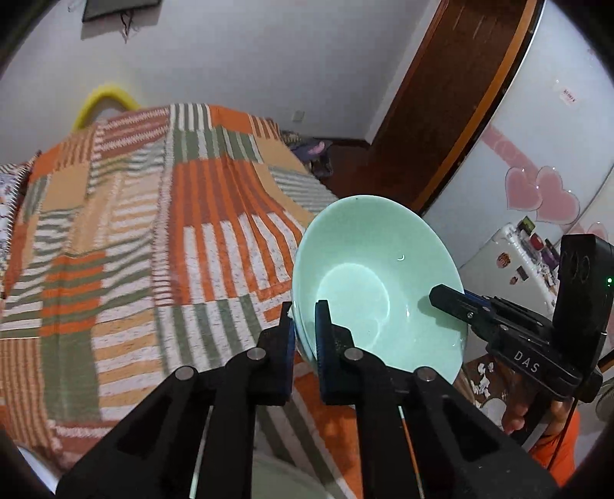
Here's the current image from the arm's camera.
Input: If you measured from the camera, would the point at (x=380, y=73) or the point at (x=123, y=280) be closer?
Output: The nearer one is the point at (x=123, y=280).
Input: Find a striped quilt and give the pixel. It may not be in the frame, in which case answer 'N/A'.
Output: (x=161, y=246)
